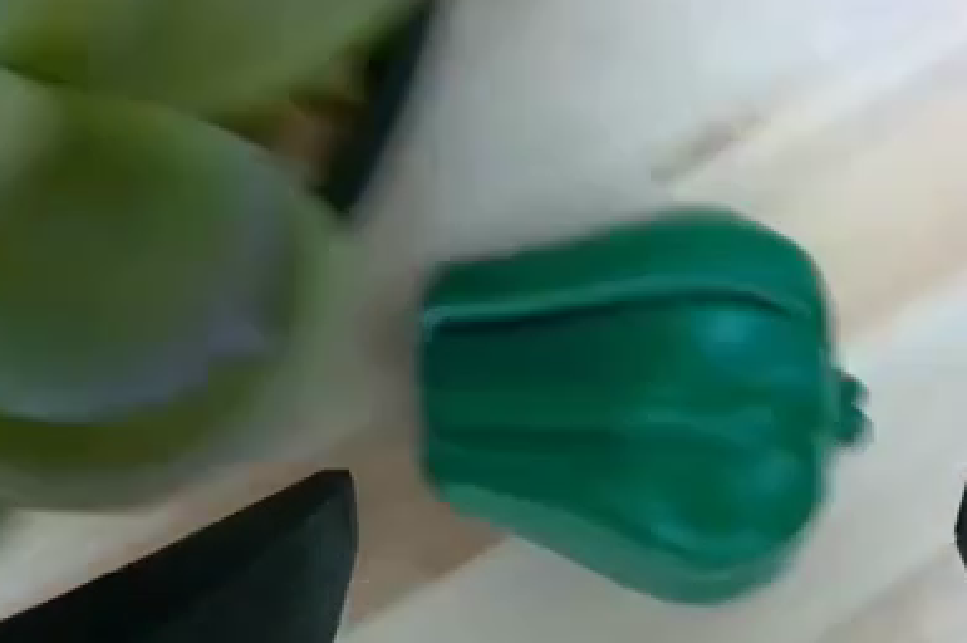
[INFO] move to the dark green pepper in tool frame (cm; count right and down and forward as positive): (-0.4, -1.9, -1.0)
